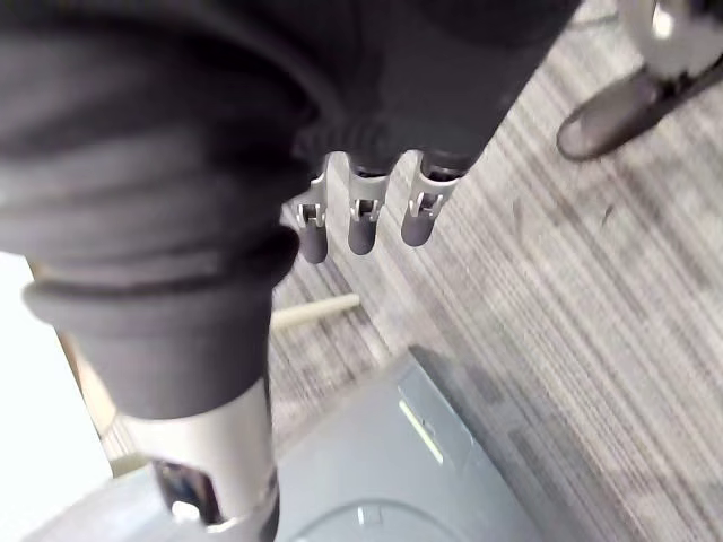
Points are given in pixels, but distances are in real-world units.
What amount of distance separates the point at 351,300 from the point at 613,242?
15.28 inches

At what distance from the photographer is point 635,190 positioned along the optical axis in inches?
16.26

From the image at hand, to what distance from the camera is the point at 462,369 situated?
1.826ft

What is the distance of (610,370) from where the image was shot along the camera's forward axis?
458 millimetres

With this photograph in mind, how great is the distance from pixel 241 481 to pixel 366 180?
113 mm

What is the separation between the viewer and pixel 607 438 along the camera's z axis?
474 mm

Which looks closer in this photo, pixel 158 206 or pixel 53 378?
pixel 158 206

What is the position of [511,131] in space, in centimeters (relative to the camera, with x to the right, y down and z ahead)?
(21.9, -21.5, 46.4)

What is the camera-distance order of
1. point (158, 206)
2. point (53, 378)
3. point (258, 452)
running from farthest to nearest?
point (53, 378) → point (258, 452) → point (158, 206)

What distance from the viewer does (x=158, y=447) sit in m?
0.060

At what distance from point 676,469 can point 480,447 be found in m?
0.248

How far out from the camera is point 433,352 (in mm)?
577

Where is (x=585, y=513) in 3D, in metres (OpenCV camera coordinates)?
(0.353, 0.340, 0.505)

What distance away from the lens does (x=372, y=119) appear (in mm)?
70

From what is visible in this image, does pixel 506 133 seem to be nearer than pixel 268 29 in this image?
No

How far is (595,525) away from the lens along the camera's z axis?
50.2 cm

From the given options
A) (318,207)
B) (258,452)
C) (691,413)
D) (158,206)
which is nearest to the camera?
(158,206)

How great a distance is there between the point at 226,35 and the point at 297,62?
1.2 cm

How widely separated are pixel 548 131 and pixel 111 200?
53.5 centimetres

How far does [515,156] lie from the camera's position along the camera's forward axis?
0.467m

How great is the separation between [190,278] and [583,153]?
52.0cm

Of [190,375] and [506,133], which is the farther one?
[506,133]

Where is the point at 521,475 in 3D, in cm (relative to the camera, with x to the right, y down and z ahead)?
(27.2, 30.1, 54.2)
